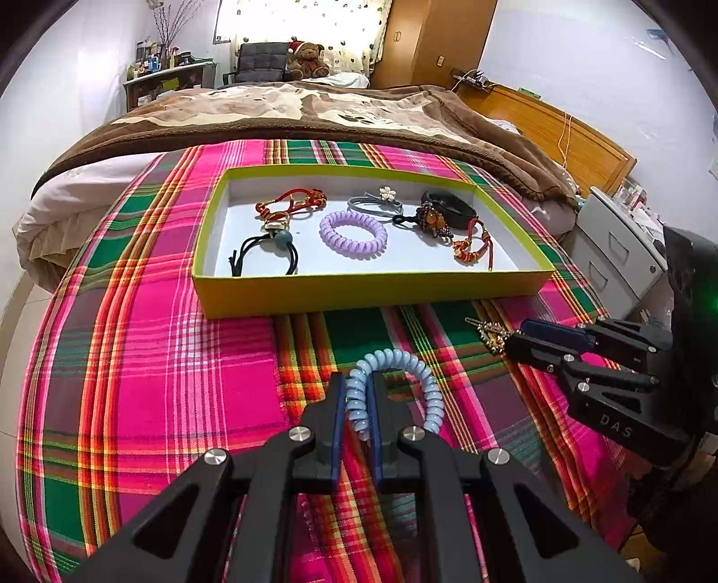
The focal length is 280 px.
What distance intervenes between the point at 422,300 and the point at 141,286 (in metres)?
0.198

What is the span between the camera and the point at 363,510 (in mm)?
99

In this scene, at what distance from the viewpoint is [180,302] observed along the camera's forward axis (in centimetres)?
14.9

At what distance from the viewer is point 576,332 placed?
0.468 ft

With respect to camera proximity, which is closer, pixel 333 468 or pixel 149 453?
pixel 333 468

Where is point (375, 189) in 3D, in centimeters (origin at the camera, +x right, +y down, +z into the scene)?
(2.1, -12.1, 26.2)

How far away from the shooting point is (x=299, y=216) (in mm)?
222

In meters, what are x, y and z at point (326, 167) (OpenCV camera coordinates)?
(-0.027, -0.134, 0.236)

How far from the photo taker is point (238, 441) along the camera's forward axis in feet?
0.358

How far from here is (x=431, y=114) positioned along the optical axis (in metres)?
1.201

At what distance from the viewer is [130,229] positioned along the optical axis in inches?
7.14

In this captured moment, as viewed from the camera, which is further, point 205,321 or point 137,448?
point 205,321

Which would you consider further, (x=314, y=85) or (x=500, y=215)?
(x=314, y=85)

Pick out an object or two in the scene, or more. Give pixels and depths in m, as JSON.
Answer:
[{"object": "cloth", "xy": [135, 359], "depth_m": 0.118}, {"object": "tray", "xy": [359, 292], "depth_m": 0.157}]

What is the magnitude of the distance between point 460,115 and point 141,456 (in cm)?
163.1

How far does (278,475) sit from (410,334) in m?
0.125

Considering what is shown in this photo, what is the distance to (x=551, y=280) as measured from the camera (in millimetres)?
248

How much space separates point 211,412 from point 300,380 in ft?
0.162
